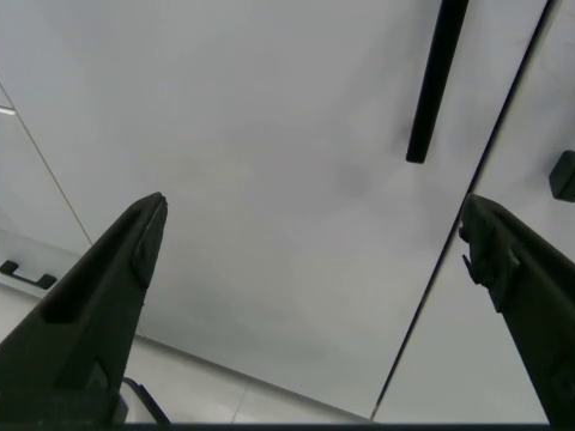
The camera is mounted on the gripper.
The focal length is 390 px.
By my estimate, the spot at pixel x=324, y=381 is 0.521 m from the camera.
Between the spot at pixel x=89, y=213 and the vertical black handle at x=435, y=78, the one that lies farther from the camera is the spot at pixel x=89, y=213.
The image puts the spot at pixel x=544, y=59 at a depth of 0.175 m.
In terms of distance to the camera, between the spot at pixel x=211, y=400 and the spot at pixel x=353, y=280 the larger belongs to the spot at pixel x=211, y=400.
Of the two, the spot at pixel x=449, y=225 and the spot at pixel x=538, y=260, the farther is the spot at pixel x=449, y=225.
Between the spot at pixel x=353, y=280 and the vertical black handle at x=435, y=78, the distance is 0.192 m.
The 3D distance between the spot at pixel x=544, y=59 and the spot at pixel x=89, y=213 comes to 0.419 m.
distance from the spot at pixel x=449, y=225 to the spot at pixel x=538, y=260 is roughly 0.170 m
